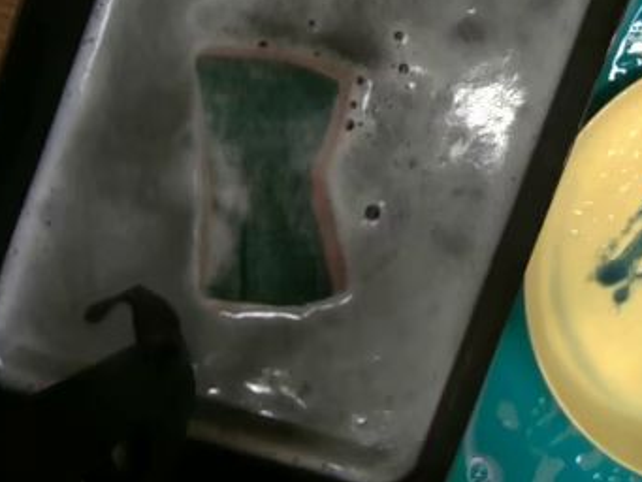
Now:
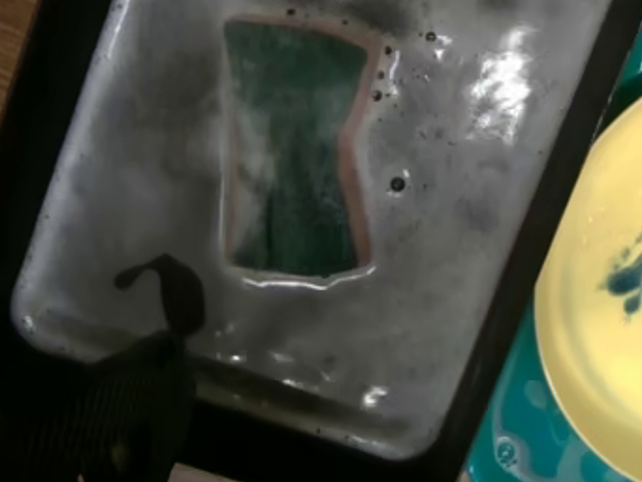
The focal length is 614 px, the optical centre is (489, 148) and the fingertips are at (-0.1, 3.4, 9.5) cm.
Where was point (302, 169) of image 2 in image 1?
[275, 201]
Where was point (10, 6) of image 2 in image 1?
out of view
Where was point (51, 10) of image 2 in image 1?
[22, 46]
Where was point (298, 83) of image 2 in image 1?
[270, 115]
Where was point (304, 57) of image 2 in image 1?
[275, 89]
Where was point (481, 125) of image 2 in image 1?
[454, 153]
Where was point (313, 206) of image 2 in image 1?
[287, 236]
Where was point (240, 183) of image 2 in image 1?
[213, 215]
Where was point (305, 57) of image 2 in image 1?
[277, 89]
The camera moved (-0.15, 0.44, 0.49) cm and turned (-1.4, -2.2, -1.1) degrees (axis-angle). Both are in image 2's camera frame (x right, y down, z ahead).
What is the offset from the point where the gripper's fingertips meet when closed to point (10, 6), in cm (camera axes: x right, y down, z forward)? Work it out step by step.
Match in image 1: out of view, so can't triangulate
Depth by eye ≈ 23.4 cm
Right of the camera ≈ -18.5 cm
Down from the camera ≈ -5.5 cm
From the fingertips = (right, down, depth) - fingertips = (-18.5, -5.5, 23.4) - (-0.1, 3.4, 9.5) = (-18.4, -8.9, 13.9) cm
Between the fingers? no
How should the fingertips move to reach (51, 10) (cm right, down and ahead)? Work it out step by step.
Match in image 1: (22, 46)
Lens distortion: small
Corrected for the turn = (22, 46) rotated by (1.4, 2.2, 1.1) degrees = (58, 25)
Shift in y = 25 - 10 = 15 px
Pixels from centre = 25 - 148 = -123 px
Depth = (focal length × move down - pixels from centre × move ahead) / shift = (614 × 0.44 - (-123) × 0.49) / 15 = (270.16 - (-60.27)) / 15 = 330.43 / 15 = 22.0 cm
Right of the camera ≈ -15.9 cm
Down from the camera ≈ -5.0 cm
From the fingertips = (right, down, depth) - fingertips = (-15.9, -5.0, 22.0) - (-0.1, 3.4, 9.5) = (-15.8, -8.4, 12.5) cm
Between the fingers? no
